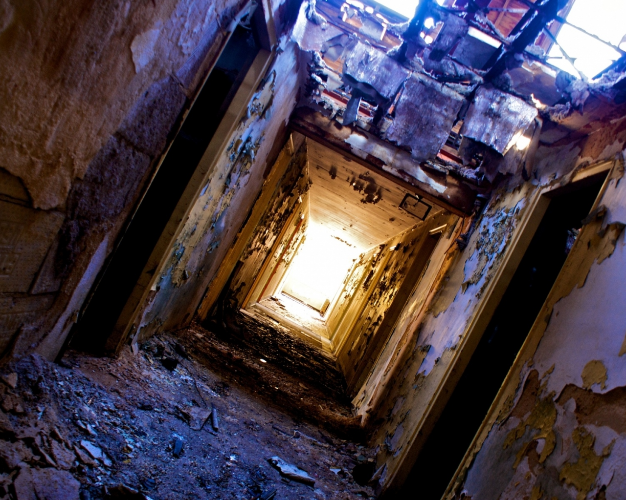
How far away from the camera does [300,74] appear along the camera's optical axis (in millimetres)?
3668

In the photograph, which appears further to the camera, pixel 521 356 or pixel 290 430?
pixel 290 430

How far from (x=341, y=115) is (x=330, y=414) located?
3.27 metres

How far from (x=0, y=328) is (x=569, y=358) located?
2575 millimetres

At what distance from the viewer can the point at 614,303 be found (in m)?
1.69

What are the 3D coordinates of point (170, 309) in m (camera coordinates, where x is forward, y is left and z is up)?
(3.60, 1.37, -0.57)

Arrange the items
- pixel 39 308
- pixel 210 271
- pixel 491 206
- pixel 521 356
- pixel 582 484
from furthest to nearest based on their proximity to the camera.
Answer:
pixel 210 271
pixel 491 206
pixel 521 356
pixel 39 308
pixel 582 484

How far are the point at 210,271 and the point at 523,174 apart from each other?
3.52 metres

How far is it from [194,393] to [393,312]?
3.53m

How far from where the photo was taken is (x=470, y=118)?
318cm

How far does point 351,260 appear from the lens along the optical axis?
1627 cm

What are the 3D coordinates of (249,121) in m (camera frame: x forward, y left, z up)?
(2.87, 0.49, 0.99)

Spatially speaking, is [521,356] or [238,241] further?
[238,241]

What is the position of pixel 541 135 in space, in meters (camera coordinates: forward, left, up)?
(3.02, -1.85, 0.93)

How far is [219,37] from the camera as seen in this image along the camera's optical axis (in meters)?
1.96

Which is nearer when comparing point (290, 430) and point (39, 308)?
point (39, 308)

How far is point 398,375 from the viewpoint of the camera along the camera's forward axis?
3.72 m

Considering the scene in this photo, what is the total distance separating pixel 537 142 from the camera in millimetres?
3064

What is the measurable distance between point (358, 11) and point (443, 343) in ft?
9.10

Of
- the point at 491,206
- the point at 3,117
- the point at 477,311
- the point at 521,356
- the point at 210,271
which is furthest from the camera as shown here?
the point at 210,271

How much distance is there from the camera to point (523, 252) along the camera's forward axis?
9.34ft

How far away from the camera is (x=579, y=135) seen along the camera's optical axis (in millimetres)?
2729

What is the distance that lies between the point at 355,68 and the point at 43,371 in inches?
119
